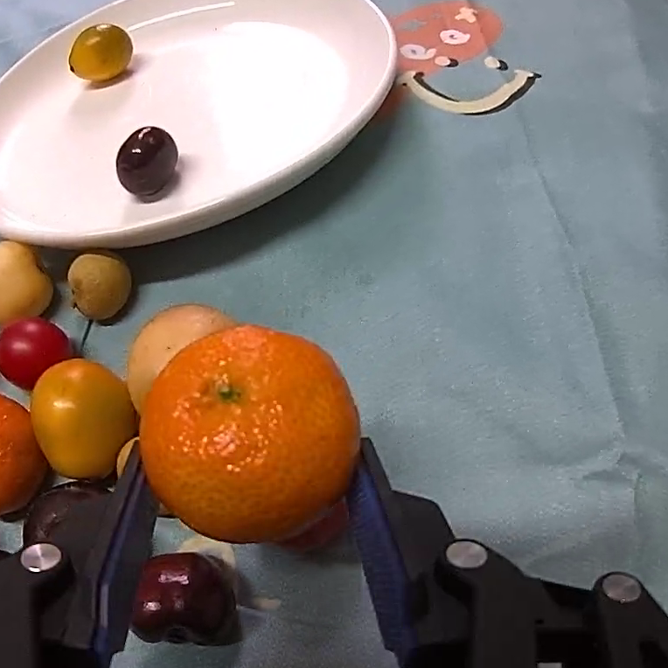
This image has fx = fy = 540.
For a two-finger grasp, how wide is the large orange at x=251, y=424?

approx. 4.5 cm

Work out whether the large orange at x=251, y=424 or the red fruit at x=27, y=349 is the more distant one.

the red fruit

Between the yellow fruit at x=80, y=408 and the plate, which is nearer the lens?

the yellow fruit

